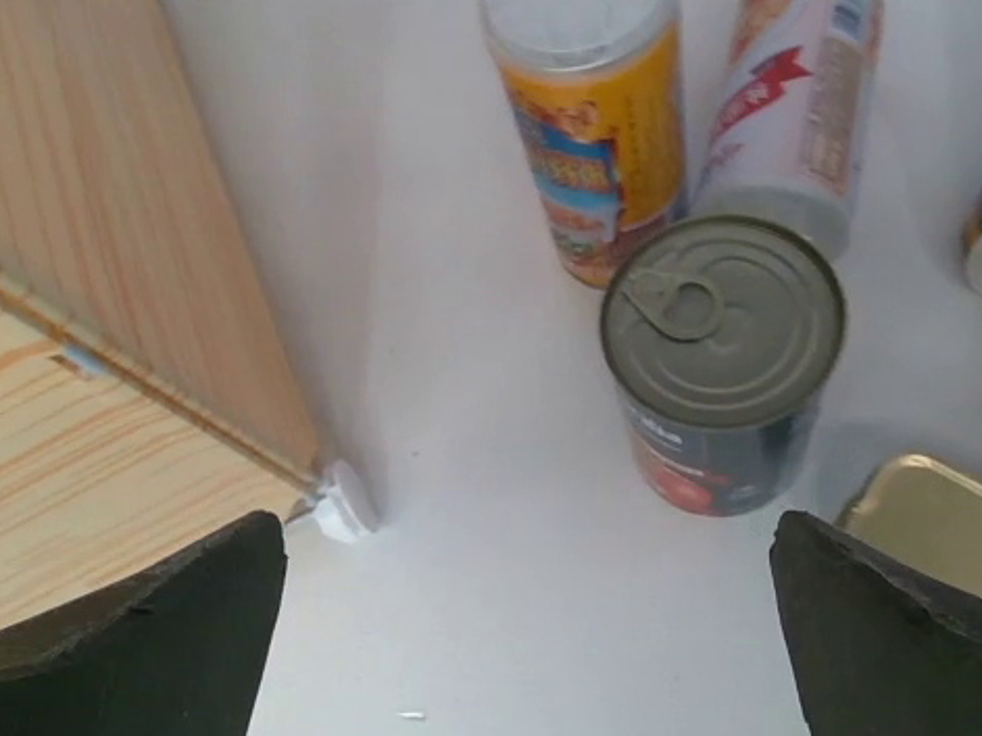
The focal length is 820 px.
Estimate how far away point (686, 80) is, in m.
0.414
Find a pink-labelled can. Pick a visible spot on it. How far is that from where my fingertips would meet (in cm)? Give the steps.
Where the fingertips would meet: pixel (525, 531), depth ~ 14.9 cm
Pink-labelled can: pixel (791, 121), depth ~ 31.8 cm
Forward = object depth - fingertip depth = 31.8 - 14.9 = 16.9 cm
Right of the fingertips ~ 10.2 cm
Down from the fingertips ~ -14.2 cm
Straight-line distance = sqrt(forward**2 + right**2 + down**2) = sqrt(16.9**2 + 10.2**2 + (-14.2)**2) = 24.3 cm
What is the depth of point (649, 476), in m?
0.328
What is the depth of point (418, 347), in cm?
39.1
